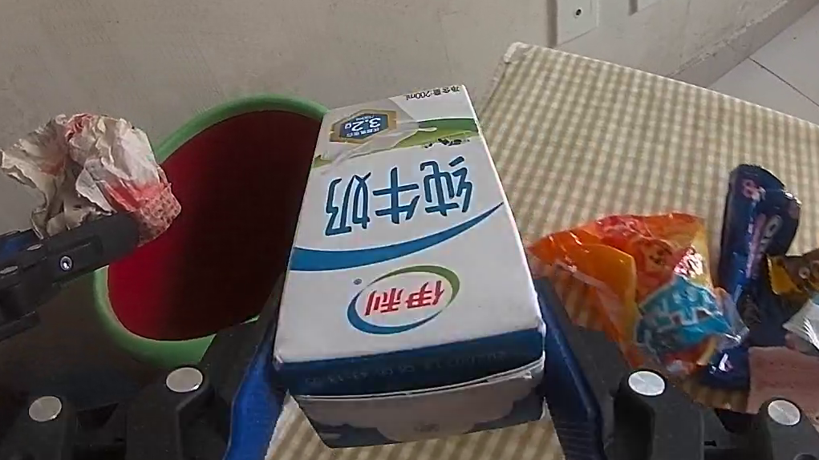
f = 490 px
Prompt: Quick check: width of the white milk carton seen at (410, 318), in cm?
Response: 5.0 centimetres

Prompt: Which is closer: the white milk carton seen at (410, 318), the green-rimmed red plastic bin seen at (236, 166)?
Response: The white milk carton

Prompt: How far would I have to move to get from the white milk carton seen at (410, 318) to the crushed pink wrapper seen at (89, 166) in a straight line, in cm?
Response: 15.4 centimetres

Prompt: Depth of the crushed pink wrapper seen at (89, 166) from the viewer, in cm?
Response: 16.6 centimetres

